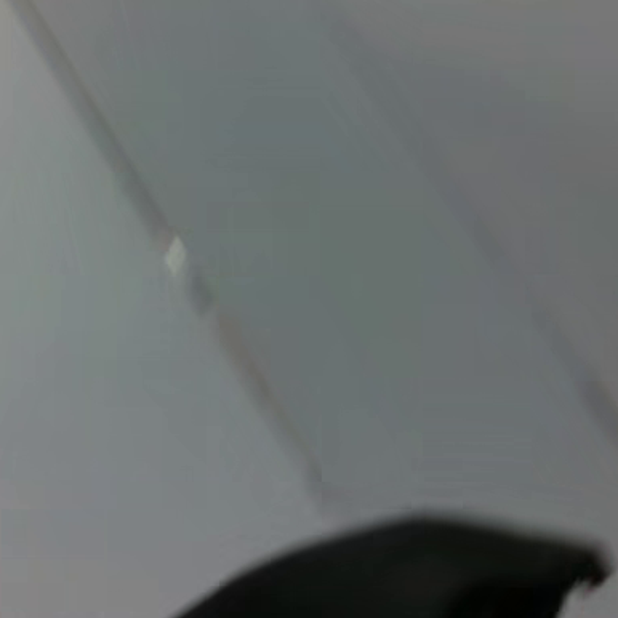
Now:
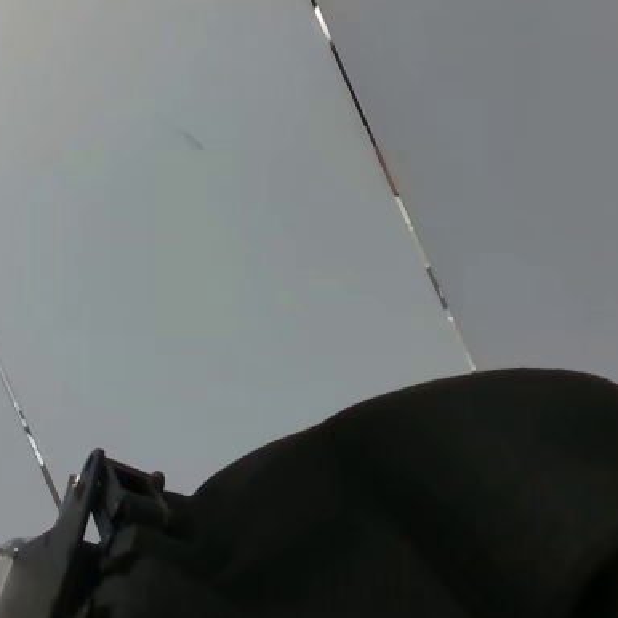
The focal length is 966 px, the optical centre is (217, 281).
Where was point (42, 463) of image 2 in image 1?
out of view
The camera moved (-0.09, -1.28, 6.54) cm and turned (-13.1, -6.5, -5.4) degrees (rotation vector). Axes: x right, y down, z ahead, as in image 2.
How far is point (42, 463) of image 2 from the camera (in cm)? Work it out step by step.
Match in image 1: out of view, so can't triangulate
Depth by eye ≈ 82.8 cm
